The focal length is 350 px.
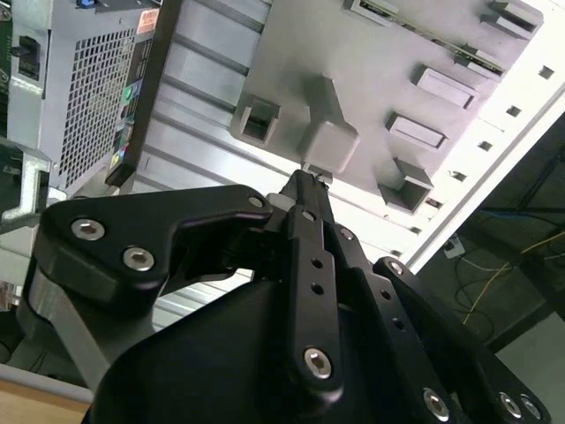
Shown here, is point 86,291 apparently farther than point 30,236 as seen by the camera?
No

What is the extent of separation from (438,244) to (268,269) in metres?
0.373

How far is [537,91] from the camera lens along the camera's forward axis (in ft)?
1.077

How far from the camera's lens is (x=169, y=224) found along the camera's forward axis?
0.084 m

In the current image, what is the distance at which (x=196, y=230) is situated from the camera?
9.2 centimetres

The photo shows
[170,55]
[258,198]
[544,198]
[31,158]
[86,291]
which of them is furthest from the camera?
[544,198]

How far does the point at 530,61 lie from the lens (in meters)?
0.315

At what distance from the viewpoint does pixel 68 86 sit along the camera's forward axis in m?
0.197

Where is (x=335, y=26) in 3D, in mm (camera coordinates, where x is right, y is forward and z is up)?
(47, 299, 158)

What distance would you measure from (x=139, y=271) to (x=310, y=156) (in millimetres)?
161

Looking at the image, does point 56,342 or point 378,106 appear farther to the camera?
point 378,106

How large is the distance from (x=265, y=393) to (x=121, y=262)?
0.121 ft

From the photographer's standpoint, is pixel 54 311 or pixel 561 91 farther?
pixel 561 91

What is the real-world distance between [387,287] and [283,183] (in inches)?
11.70

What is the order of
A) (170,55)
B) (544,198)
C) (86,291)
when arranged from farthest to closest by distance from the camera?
(544,198) → (170,55) → (86,291)

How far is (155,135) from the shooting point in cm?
36.5

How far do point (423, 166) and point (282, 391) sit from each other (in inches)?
13.66

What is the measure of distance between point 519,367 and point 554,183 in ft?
3.040

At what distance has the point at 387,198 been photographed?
35.6 centimetres

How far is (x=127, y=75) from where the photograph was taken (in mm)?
278

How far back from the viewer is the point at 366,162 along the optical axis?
0.365 m

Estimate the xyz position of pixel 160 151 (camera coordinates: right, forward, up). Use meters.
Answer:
(-0.130, 0.374, 0.063)

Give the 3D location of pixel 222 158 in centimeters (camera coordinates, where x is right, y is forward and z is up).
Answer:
(-6.3, 37.6, 5.5)
